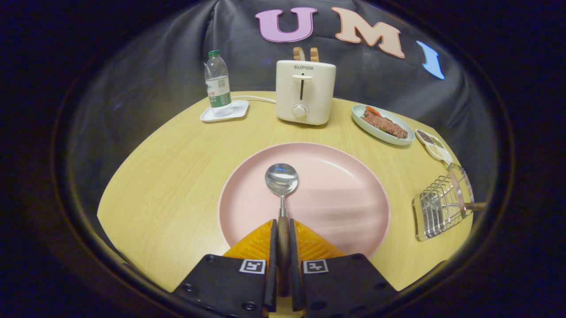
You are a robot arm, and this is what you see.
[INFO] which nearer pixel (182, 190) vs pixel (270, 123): pixel (182, 190)
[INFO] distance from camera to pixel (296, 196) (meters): 0.19
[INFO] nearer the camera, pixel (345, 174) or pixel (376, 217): pixel (376, 217)
